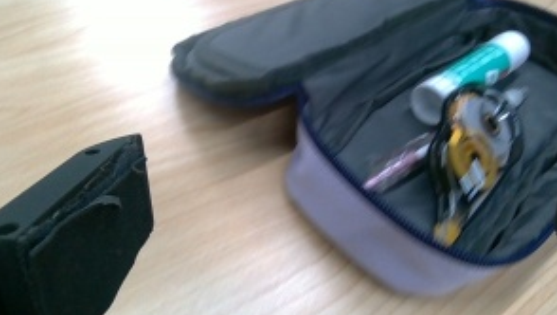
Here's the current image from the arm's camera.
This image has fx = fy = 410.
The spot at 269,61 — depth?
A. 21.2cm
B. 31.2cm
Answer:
A.
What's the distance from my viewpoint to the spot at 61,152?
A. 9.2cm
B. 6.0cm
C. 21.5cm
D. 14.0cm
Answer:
C.
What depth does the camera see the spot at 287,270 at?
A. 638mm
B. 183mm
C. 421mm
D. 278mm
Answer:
B.
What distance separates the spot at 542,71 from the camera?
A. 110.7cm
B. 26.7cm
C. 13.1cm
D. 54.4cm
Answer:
B.
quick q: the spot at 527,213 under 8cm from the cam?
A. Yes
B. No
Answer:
B.
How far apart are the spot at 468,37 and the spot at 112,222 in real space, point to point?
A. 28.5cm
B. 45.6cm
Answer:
A.
